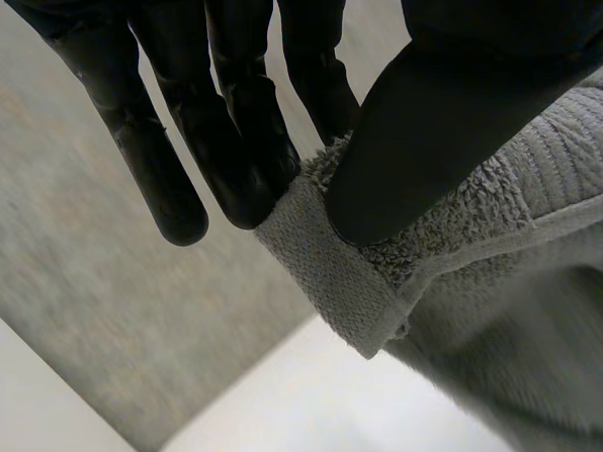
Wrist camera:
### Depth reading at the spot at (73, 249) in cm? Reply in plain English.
The camera is 63.8cm from the spot at (73, 249).

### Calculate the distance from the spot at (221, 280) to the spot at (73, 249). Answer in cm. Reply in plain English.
Somewhere around 24.7cm.

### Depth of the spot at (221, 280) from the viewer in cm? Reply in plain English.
Depth: 71.4cm.

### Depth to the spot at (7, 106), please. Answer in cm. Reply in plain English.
I'd estimate 59.7cm.

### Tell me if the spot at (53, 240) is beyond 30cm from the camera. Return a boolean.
true

